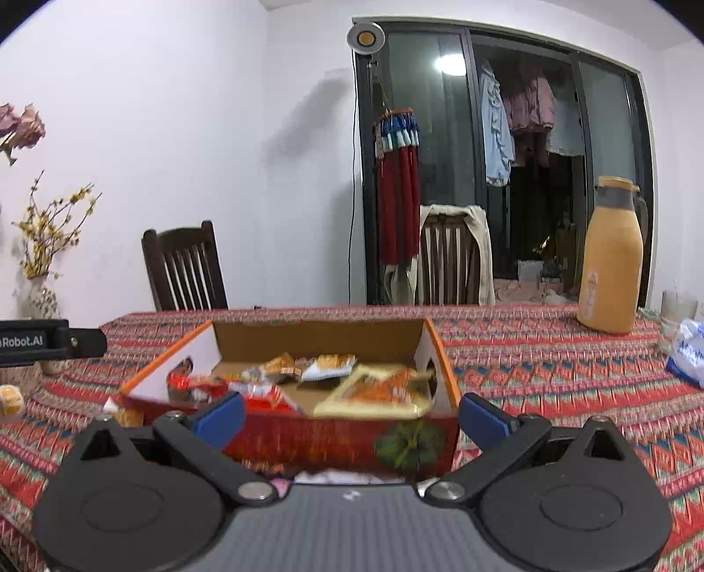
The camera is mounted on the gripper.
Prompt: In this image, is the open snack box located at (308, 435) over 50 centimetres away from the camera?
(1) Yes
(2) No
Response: 2

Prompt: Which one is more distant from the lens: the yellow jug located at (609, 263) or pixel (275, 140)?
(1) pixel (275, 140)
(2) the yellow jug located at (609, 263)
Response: 1

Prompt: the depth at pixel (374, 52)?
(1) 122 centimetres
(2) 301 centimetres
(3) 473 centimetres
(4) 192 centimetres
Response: 1

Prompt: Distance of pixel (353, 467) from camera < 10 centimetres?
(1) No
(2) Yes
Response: 1

